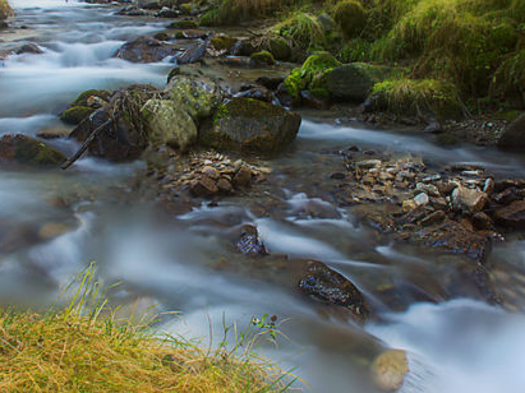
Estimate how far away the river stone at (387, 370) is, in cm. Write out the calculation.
Edges: (389, 348), (389, 392)
Actual size ~ 27.1 cm
Apparent size = 392 - 348 = 44 px
Focal length ~ 580 px
Distance from the camera = focal length * actual size / apparent size = 580 * 27.1 / 44 = 357.2 cm
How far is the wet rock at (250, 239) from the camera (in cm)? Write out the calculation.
Edges: (233, 243), (264, 243)
Actual size ~ 25.8 cm
Apparent size = 264 - 233 = 31 px
Distance from the camera = focal length * actual size / apparent size = 580 * 25.8 / 31 = 482.7 cm
